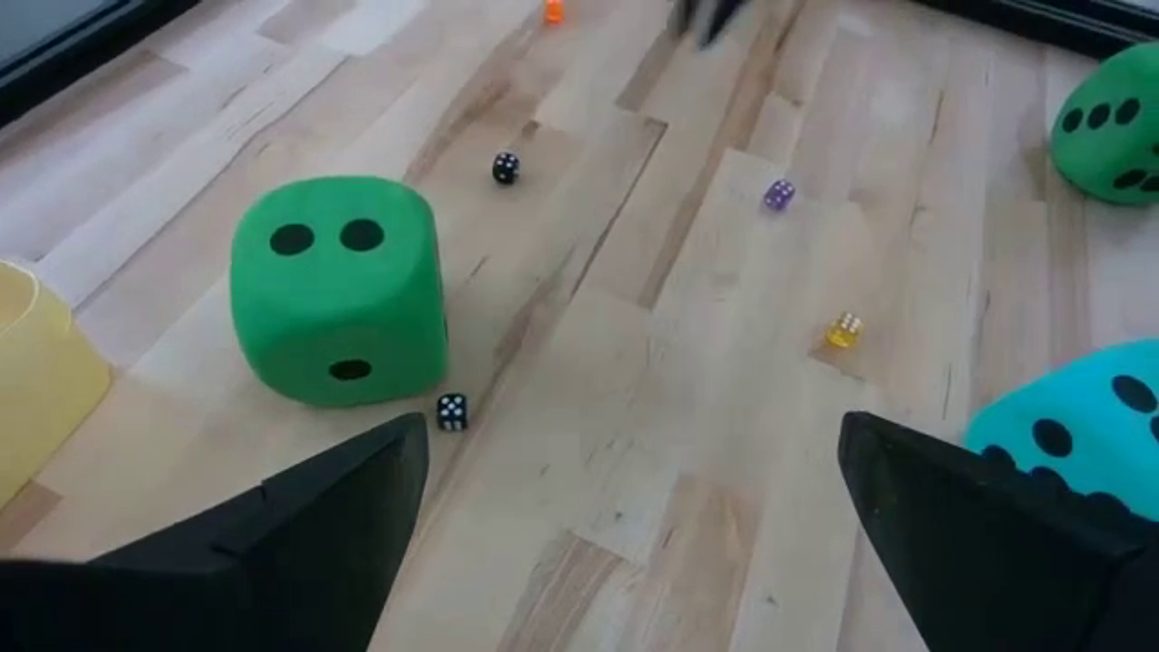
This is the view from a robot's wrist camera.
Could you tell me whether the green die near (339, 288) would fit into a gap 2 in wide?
no

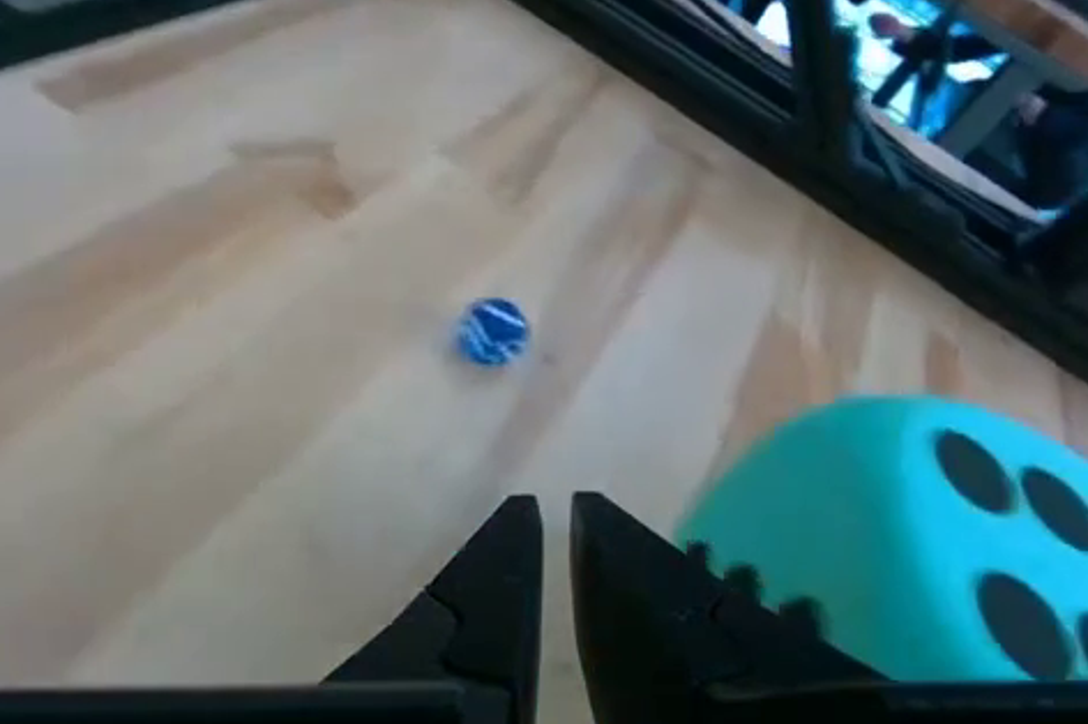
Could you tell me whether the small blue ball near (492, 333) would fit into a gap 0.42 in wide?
no

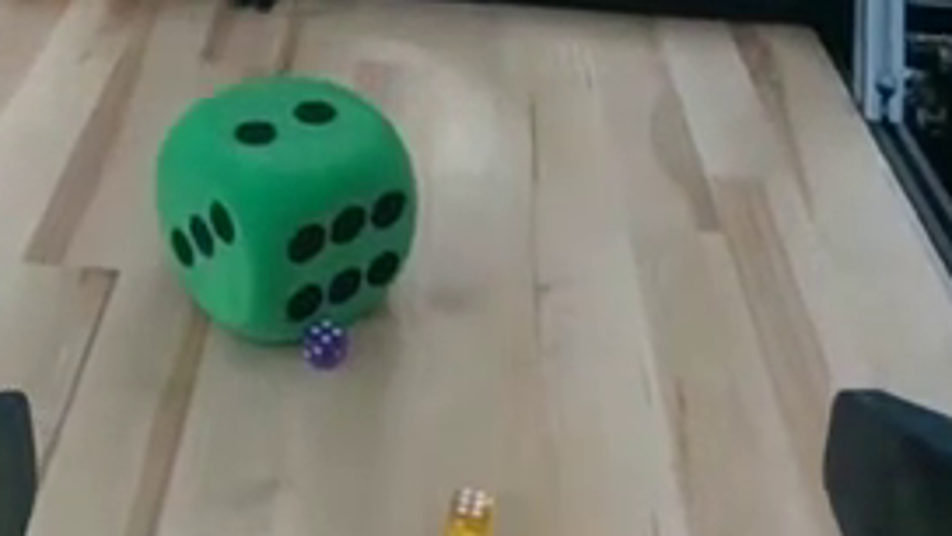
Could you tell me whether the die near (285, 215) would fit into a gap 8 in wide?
yes

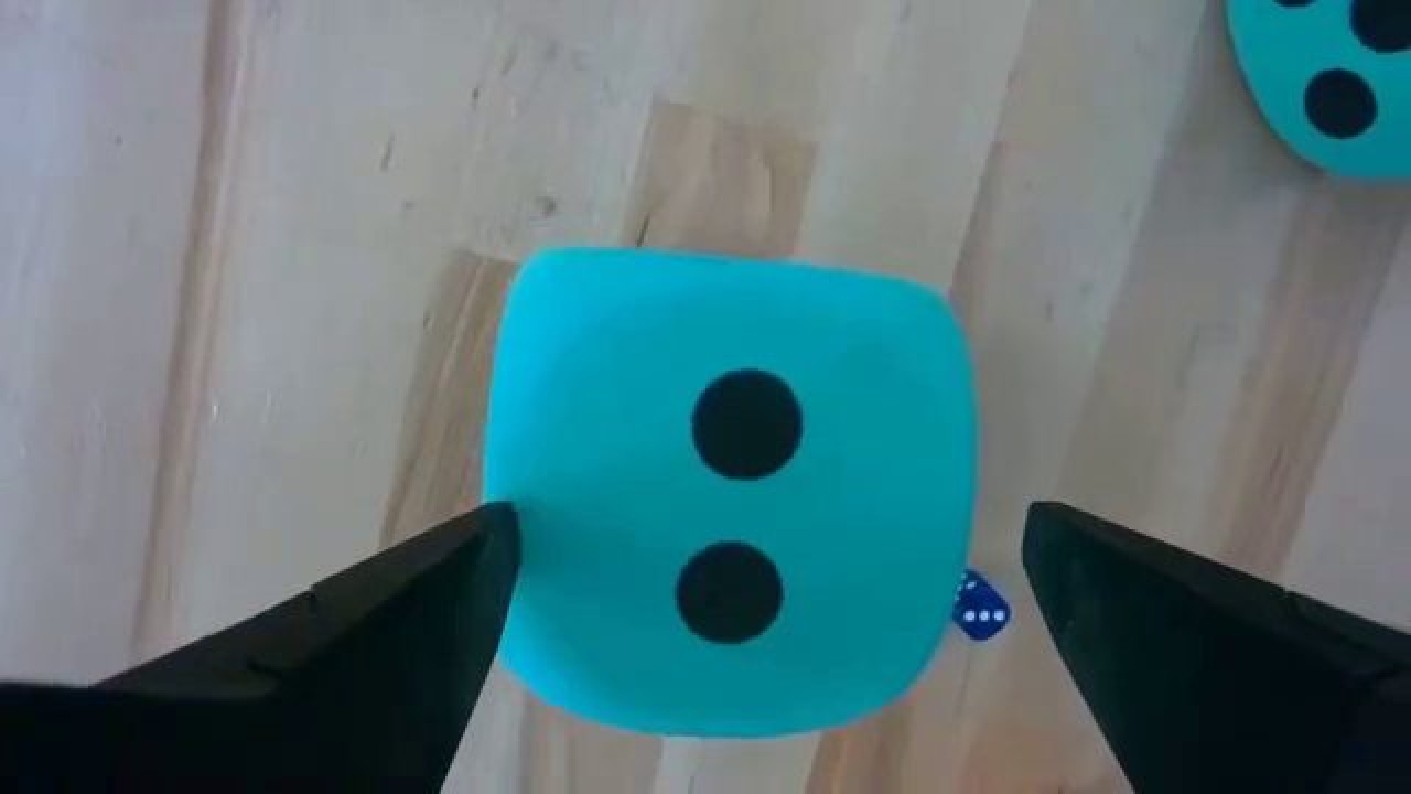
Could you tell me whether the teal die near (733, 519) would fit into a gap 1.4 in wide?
no

